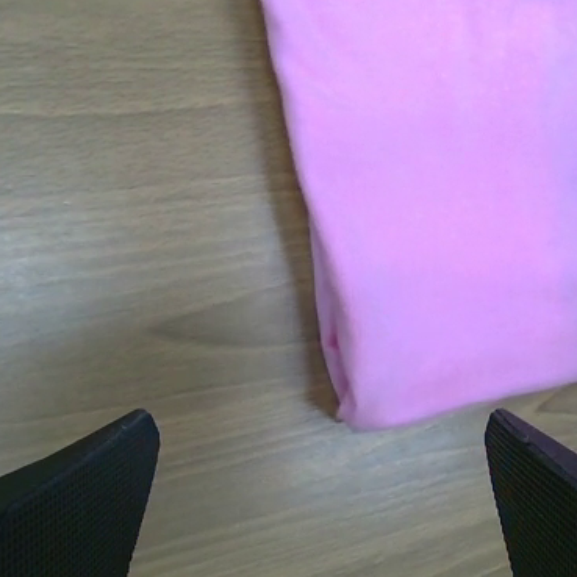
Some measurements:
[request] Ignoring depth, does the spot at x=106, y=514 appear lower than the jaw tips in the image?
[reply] Yes.
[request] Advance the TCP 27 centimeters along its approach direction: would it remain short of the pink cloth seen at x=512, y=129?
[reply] No.
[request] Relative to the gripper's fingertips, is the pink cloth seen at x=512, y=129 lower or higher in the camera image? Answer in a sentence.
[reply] In the camera image, the pink cloth seen at x=512, y=129 appears higher than the gripper's fingertips.
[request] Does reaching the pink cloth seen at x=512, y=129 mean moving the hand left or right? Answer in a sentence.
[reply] Aligning the TCP with the pink cloth seen at x=512, y=129 requires a shift to the right.
